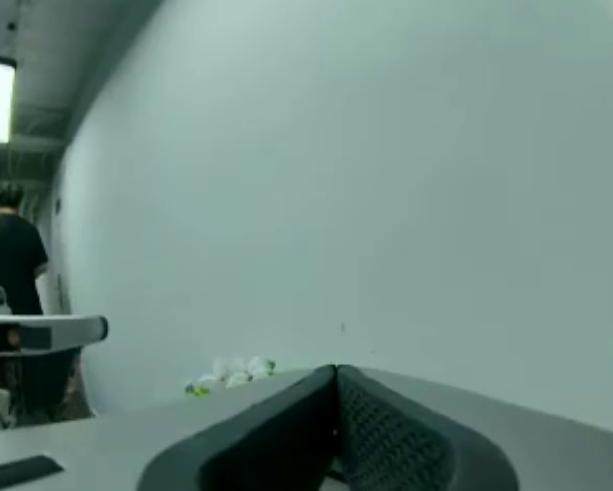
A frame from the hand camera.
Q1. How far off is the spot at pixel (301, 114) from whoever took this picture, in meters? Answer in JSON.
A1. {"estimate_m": 0.535}

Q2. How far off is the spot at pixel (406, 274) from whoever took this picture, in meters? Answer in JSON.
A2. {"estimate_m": 0.418}

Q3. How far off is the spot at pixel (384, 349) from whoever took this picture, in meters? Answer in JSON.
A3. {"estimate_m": 0.446}

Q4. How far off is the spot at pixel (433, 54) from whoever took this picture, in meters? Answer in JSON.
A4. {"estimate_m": 0.366}

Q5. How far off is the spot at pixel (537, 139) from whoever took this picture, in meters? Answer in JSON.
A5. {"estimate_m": 0.293}

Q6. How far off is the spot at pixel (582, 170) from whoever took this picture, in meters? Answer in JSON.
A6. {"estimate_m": 0.263}

